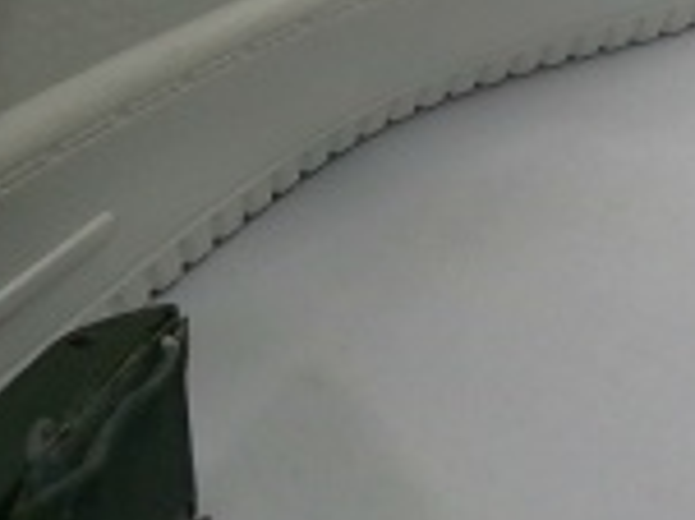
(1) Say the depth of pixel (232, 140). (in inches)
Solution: 4.6
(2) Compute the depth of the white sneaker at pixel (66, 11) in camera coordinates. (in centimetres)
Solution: 9.4
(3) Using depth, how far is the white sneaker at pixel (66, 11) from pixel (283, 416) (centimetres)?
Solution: 4.8
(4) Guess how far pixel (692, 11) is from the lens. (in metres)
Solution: 0.147
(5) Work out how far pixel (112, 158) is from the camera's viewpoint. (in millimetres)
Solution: 106
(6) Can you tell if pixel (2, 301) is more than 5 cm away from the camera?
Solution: yes
